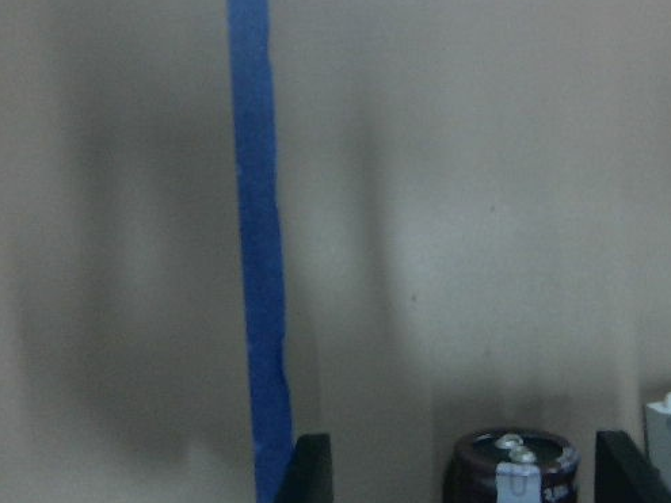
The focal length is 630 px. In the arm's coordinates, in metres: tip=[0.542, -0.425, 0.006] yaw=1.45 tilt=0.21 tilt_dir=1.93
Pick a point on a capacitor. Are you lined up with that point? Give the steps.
Capacitor: at (511, 477)
Where the gripper would land: (460, 461)
Offset right in the image ≈ 0.007 m
Offset up in the image ≈ 0.003 m
Image right, in the arm's axes = (cos(yaw), sin(yaw)) = (cos(1.45), sin(1.45)) = (0.121, 0.993)
Image up, in the arm's axes = (-sin(yaw), cos(yaw)) = (-0.993, 0.121)
Move = offset right × image right + offset up × image up = 0.007 × (0.121, 0.993) + 0.003 × (-0.993, 0.121) = (-0.002, 0.007) m
Target = tip + move = (0.542, -0.425) + (-0.002, 0.007) = (0.540, -0.418) m
Distance to move = √((-0.002)² + 0.007²) = 0.007 m
Lined up (within 0.02 m)? 0.007 < 0.02, so yes
